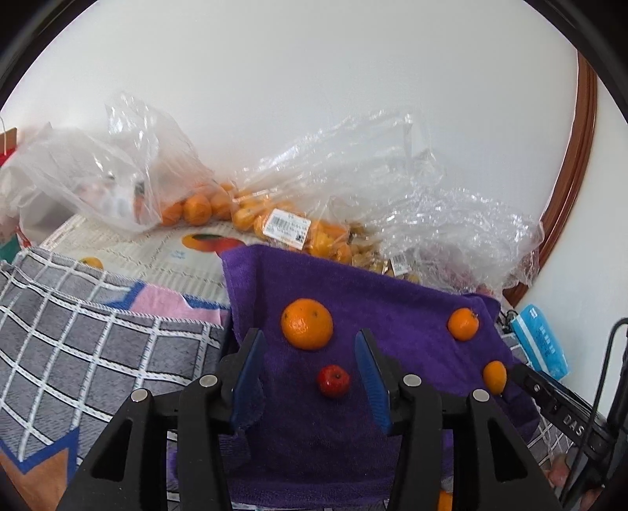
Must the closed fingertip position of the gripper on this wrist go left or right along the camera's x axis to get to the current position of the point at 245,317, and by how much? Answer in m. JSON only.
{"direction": "left", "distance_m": 0.046}

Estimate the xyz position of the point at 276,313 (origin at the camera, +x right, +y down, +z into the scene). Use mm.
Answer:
(-29, 35, 208)

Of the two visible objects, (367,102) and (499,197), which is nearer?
(367,102)

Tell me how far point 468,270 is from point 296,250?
0.849 ft

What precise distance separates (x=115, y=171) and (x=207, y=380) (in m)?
0.20

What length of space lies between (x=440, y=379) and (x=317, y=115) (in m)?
0.38

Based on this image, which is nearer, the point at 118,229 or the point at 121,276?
the point at 121,276

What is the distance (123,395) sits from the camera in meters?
0.11

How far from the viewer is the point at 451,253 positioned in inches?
11.64

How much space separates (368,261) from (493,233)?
6.86 inches

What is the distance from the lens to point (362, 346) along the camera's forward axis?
0.10 metres

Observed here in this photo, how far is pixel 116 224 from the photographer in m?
0.23

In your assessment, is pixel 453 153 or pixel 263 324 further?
pixel 453 153

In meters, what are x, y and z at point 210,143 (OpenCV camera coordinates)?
(-0.155, -0.202, 0.315)

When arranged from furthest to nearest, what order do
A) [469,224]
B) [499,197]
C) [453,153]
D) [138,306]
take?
[499,197]
[453,153]
[469,224]
[138,306]

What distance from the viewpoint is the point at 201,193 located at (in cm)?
28.8

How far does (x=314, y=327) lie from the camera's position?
0.18 meters

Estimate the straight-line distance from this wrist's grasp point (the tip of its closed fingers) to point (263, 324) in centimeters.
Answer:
7.3

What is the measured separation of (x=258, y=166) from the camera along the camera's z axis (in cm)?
30.5

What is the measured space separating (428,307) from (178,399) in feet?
0.94

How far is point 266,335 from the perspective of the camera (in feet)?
0.62

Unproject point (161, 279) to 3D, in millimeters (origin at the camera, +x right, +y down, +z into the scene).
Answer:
(-140, 6, 197)

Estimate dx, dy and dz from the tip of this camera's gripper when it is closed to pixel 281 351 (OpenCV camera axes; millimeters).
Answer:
(-22, 26, 50)

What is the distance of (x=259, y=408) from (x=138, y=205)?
233mm

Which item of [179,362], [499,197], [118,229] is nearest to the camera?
[179,362]

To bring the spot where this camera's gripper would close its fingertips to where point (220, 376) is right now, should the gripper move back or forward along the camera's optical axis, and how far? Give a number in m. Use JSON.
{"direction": "back", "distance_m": 0.053}

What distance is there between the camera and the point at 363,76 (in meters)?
0.27
